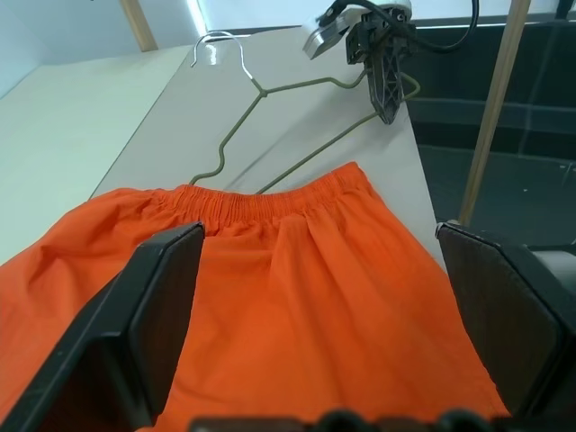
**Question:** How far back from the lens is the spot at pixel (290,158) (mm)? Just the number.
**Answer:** 410

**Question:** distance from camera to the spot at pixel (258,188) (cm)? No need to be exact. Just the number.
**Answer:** 39

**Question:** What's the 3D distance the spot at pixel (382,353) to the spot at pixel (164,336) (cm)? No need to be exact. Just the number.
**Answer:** 19

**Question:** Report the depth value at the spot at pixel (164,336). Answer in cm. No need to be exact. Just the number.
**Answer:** 7

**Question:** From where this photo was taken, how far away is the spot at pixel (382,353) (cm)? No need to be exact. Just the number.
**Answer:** 23

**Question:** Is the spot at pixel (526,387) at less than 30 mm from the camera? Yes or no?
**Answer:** No

